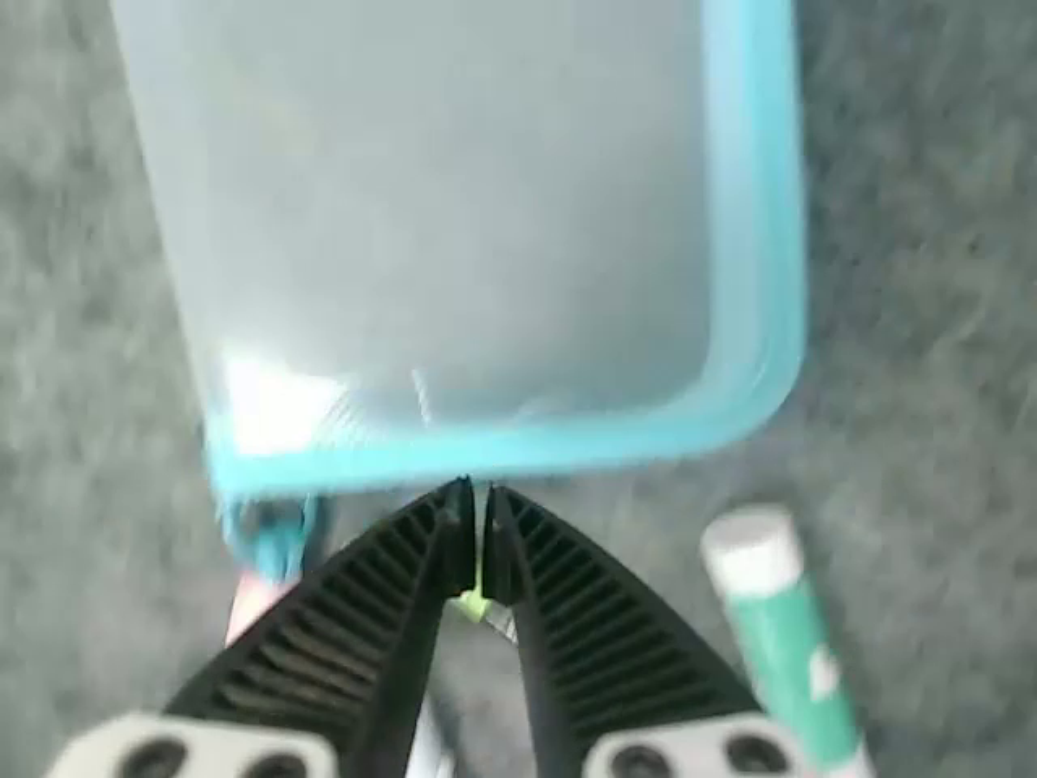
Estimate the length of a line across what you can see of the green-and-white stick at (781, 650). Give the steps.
Real span ≈ 2.0 cm
Endpoints: (744, 663), (827, 635)
Span in pixels = sqrt((827 - 744)^2 + (663 - 635)^2) = 88 px
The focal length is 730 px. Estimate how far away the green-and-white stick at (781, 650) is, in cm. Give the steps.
Depth = focal length * real span / span in pixels = 730 * 2.0 / 88 = 16.6 cm
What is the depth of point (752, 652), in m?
0.164
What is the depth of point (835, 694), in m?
0.165
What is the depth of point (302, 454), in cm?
17.8
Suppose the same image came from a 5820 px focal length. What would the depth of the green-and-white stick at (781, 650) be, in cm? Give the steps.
Depth = focal length * real span / span in pixels = 5820 * 2.0 / 88 = 132.3 cm
